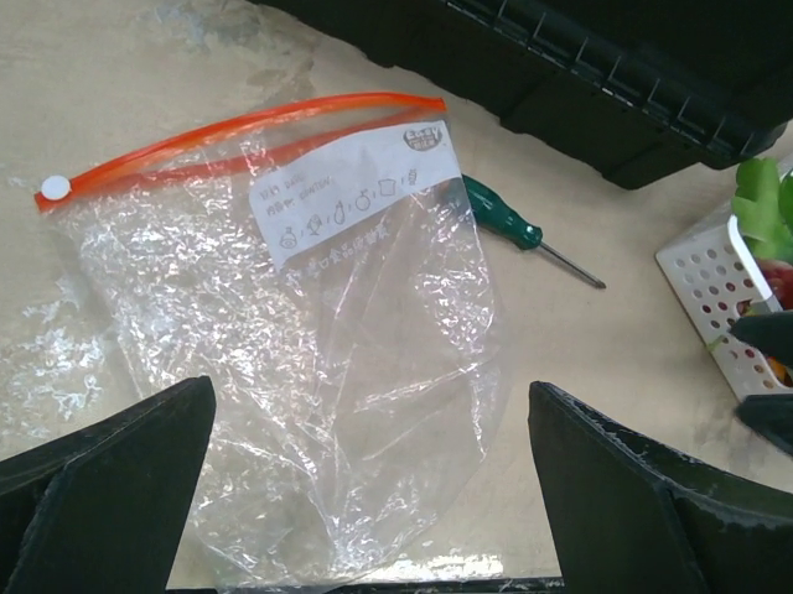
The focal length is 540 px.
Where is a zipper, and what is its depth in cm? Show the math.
Pixel: (113, 176)
Opposite edges: (35, 195), (427, 97)
Span in the image = √((427 − 35)² + (195 − 97)²) = 404 px
Actual span ≈ 25.6 cm
Depth = focal length × actual span / span in the image = 540 × 25.6 / 404 = 34.2 cm
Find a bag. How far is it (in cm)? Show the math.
Pixel: (270, 235)
Opposite edges: (229, 120), (383, 559)
Span in the image = √((383 − 229)² + (559 − 120)²) = 465 px
Actual span ≈ 29.9 cm
Depth = focal length × actual span / span in the image = 540 × 29.9 / 465 = 34.7 cm
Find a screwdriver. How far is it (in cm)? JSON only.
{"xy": [496, 217], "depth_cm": 39.5}
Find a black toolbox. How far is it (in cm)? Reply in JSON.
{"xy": [664, 86], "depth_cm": 33.4}
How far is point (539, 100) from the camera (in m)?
0.386
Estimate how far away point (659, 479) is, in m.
0.080
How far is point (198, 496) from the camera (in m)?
0.312
